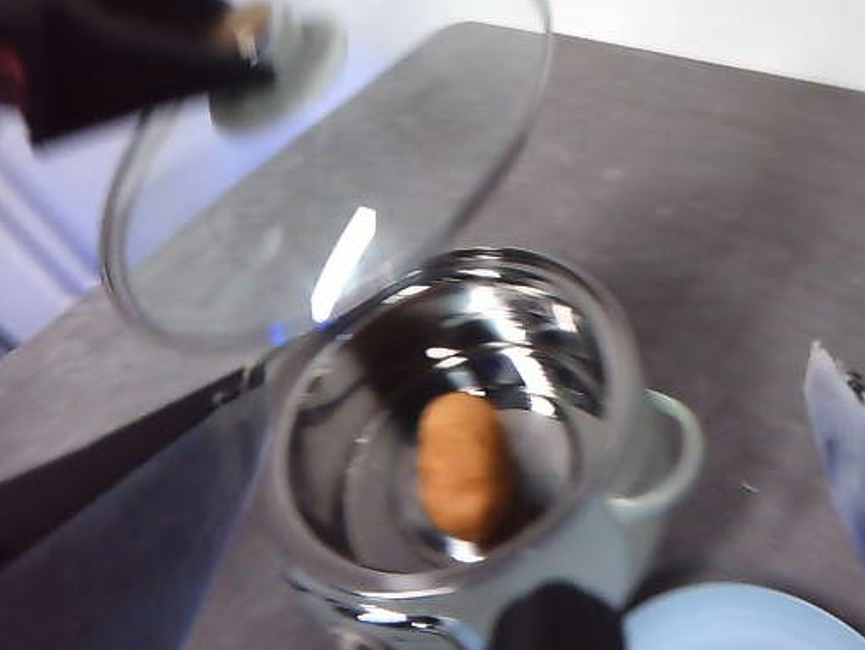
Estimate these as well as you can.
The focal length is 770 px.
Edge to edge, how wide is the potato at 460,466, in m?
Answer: 0.058 metres.
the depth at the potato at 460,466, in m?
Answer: 0.459 metres.
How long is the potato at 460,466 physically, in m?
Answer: 0.090 metres.
